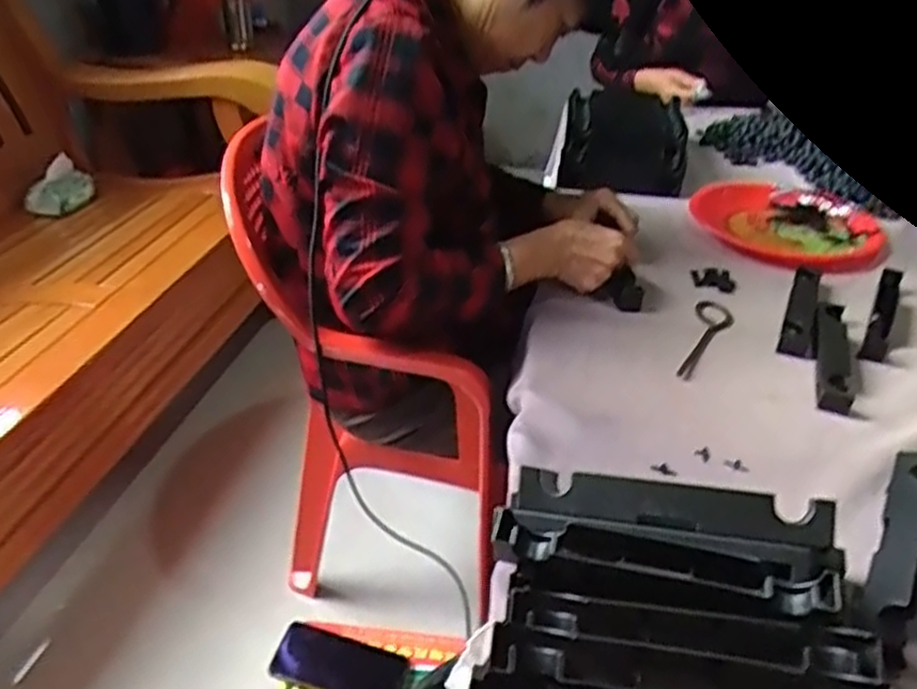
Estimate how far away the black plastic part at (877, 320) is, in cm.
88.9
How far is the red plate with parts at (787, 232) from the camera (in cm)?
109.7
